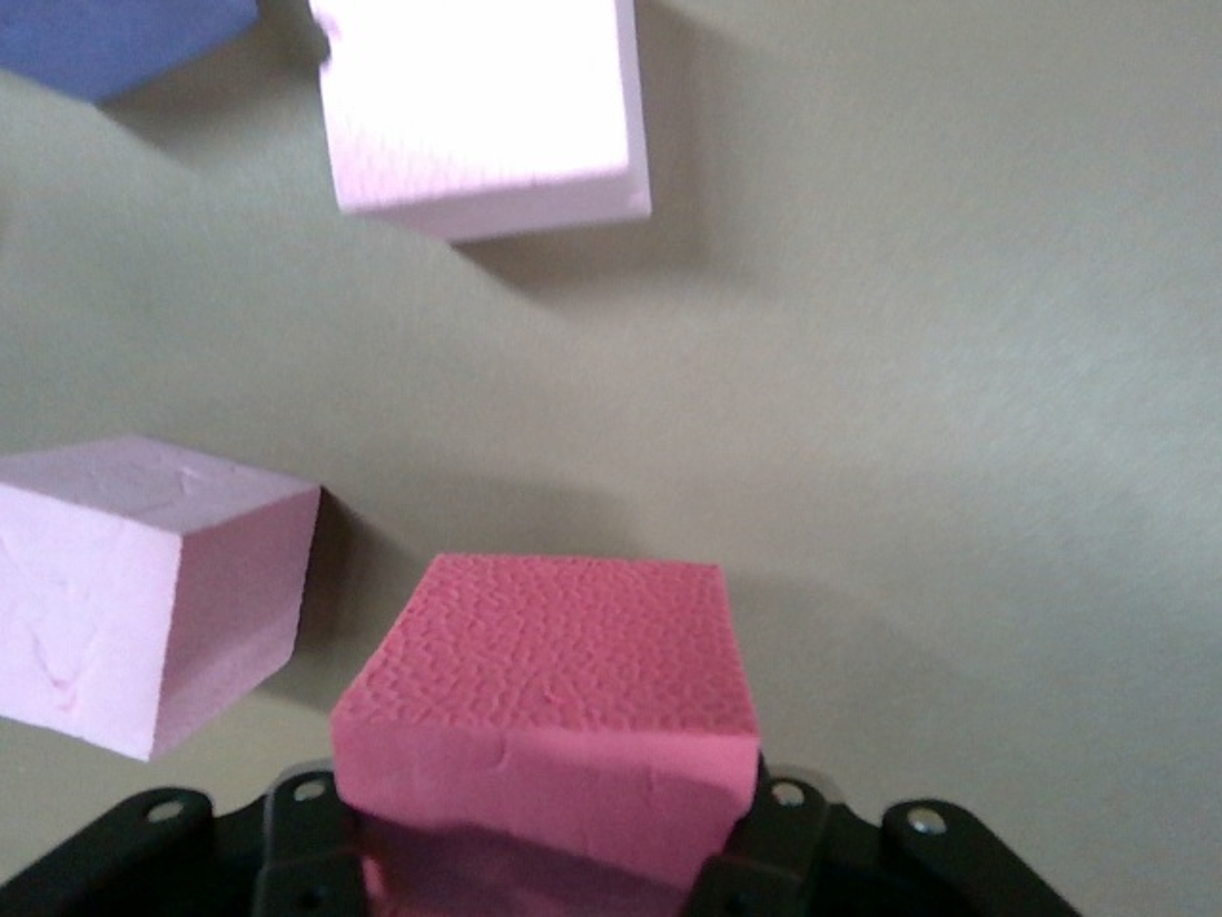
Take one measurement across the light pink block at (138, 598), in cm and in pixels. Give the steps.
True span: about 8.9 cm
Edge pixels: (113, 750), (165, 443)
Span in the image = sqrt((165 - 113)^2 + (750 - 443)^2) = 311 px
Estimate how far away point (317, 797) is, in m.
0.10
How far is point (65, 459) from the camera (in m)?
0.20
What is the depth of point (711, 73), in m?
0.19
